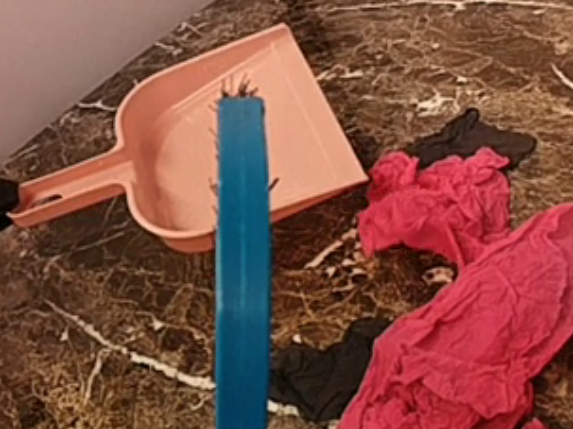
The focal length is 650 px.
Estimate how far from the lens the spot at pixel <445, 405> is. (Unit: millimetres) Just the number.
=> 260
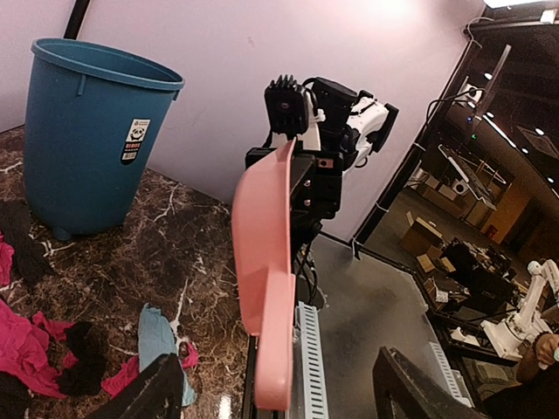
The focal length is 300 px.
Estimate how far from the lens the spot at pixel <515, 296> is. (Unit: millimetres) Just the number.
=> 2841
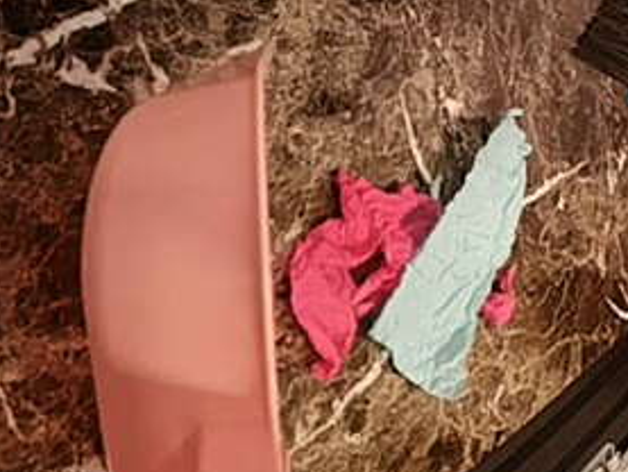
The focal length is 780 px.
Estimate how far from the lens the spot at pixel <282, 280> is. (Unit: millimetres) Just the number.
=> 277
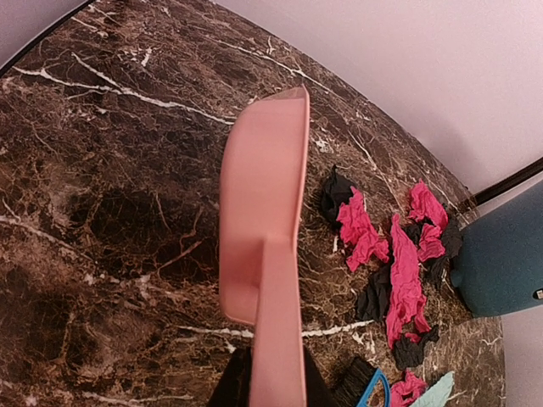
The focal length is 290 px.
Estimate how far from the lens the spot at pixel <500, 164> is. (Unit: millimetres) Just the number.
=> 714
